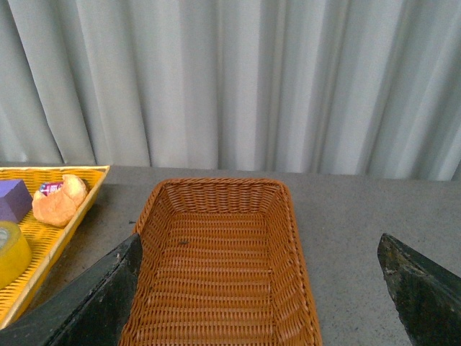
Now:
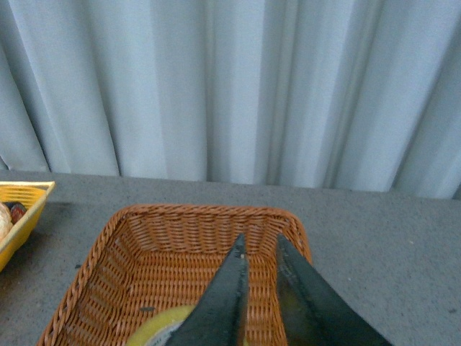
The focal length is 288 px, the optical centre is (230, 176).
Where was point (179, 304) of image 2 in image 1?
[205, 240]
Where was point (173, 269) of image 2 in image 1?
[198, 221]
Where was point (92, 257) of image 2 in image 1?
[147, 208]
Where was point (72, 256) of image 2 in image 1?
[125, 217]
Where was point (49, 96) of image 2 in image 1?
[104, 105]
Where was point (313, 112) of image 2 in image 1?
[298, 113]
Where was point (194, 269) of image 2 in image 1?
[213, 221]
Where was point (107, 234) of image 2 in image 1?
[154, 196]
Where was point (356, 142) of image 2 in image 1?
[332, 136]
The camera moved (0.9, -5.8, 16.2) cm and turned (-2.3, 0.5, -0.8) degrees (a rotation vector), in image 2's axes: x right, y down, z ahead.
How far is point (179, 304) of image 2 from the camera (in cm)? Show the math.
Match in image 1: (205, 240)
Lens distortion: small
Without the rotation = (205, 240) rotated by (2.3, -0.5, 0.8) degrees = (202, 228)
Disparity in y = 228 - 304 = -76 px
Pixels from centre = 228 - 176 = 52 px
Depth = (focal length * move down - pixels from centre * move ahead) / disparity = (288 * (-5.8) - 52 * 16.2) / (-76) = (-1670.4 - 842.4) / (-76) = -2512.8 / (-76) = 33.1 cm
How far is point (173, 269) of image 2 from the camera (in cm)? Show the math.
Match in image 1: (198, 221)
Lens distortion: small
Without the rotation = (198, 221) rotated by (2.3, -0.5, 0.8) degrees = (195, 209)
Disparity in y = 209 - 269 = -60 px
Pixels from centre = 209 - 176 = 33 px
Depth = (focal length * move down - pixels from centre * move ahead) / disparity = (288 * (-5.8) - 33 * 16.2) / (-60) = (-1670.4 - 534.6) / (-60) = -2205 / (-60) = 36.8 cm
